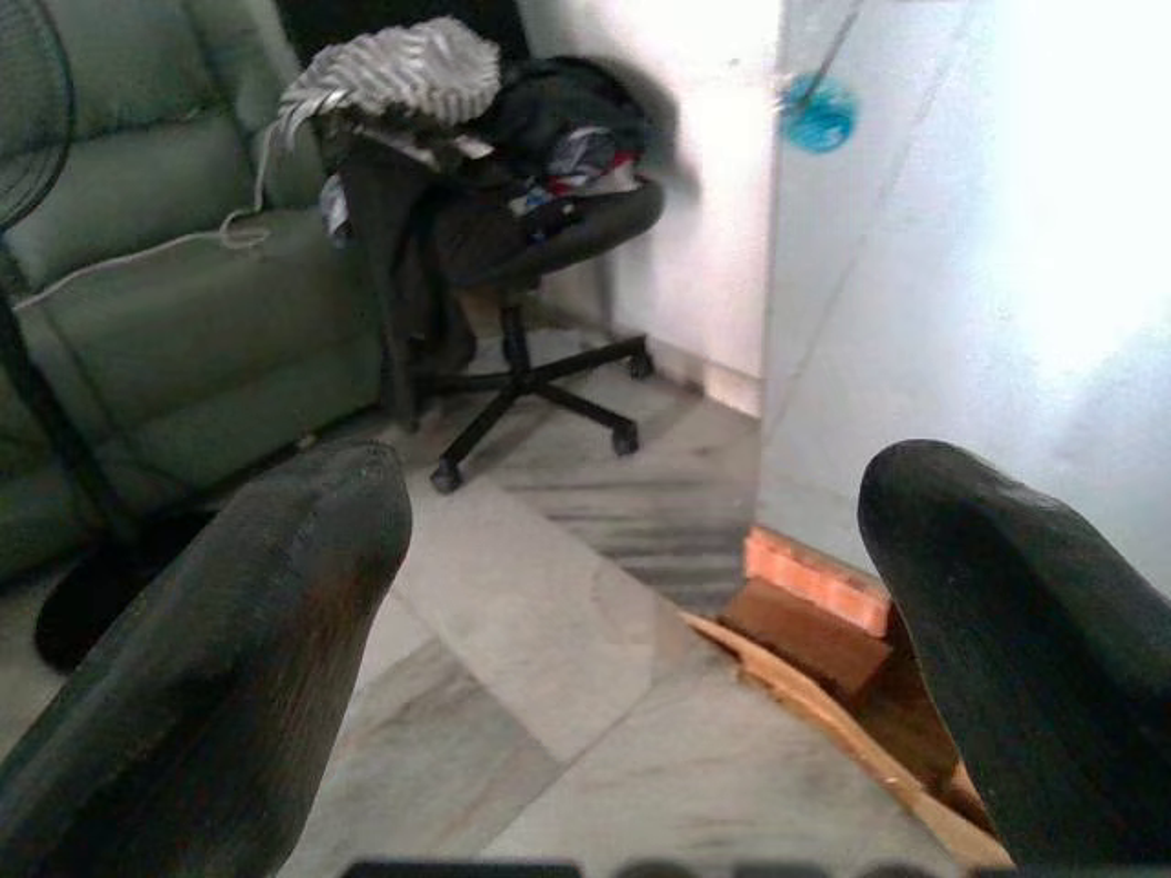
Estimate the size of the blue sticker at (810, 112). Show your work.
Real span ~ 6.3 cm
Edges: (784, 103), (851, 127)
Span in the image = sqrt((851 - 784)**2 + (127 - 103)**2) = 71 px
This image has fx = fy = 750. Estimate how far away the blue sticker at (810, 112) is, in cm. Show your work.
Depth = focal length * real span / span in the image = 750 * 6.3 / 71 = 66.5 cm
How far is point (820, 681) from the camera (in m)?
0.899
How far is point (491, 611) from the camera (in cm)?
110.8
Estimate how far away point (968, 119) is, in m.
0.549
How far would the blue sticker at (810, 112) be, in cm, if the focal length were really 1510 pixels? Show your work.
Depth = focal length * real span / span in the image = 1510 * 6.3 / 71 = 134.0 cm
